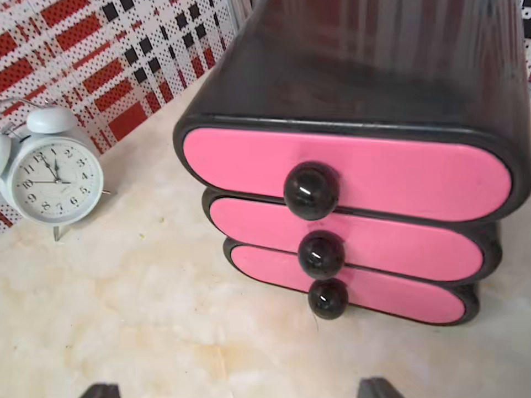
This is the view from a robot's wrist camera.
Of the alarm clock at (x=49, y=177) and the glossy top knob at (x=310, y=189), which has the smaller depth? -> the glossy top knob
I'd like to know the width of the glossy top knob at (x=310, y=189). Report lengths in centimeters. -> 2.9 cm wide.
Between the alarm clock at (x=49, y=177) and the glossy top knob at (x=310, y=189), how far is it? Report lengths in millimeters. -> Best guess: 346 mm.
